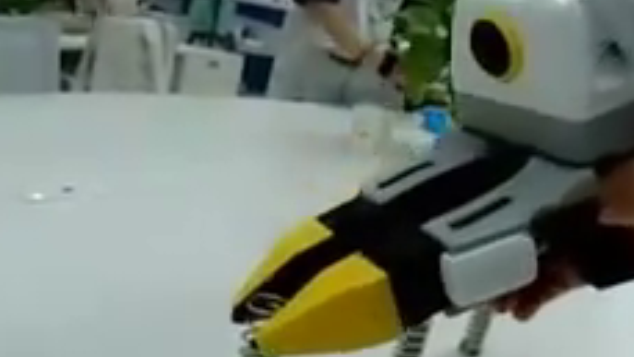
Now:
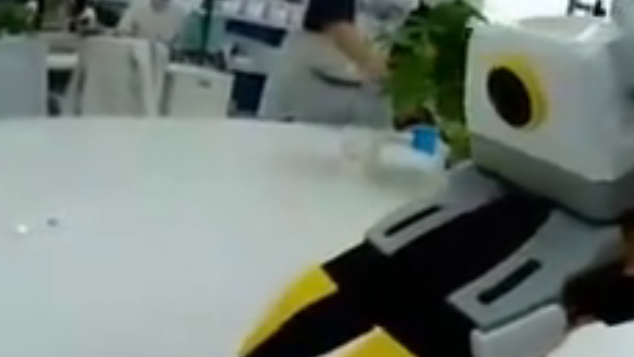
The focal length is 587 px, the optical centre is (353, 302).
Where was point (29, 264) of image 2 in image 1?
[38, 229]
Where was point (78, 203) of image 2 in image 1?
[88, 173]
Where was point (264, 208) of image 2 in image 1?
[271, 181]
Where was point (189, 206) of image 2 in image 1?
[197, 177]
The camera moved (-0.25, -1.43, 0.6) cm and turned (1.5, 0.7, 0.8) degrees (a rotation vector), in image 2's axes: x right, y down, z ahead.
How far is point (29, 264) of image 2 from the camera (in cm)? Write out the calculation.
In image 1: (38, 229)
Lens distortion: too large to triangulate
Depth by eye ~ 40.5 cm
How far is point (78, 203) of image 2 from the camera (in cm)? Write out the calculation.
In image 1: (88, 173)
Lens distortion: too large to triangulate
Depth by eye ~ 55.7 cm
